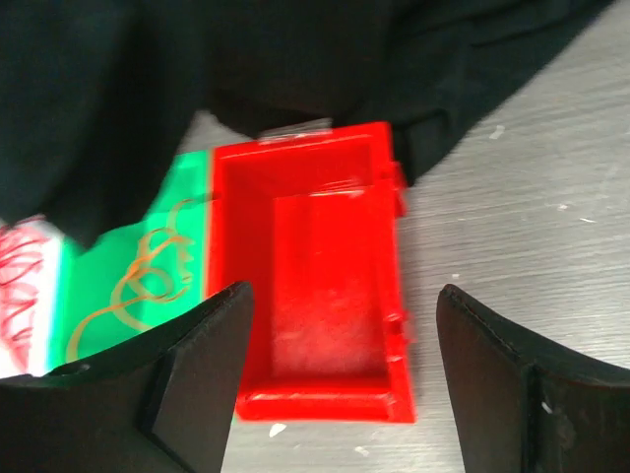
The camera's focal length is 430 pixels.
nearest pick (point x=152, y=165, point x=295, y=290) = point x=152, y=165
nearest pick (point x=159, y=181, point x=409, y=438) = point x=159, y=181
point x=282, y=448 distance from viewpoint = 0.307m
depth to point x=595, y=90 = 0.290m
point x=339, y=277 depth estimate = 0.320m
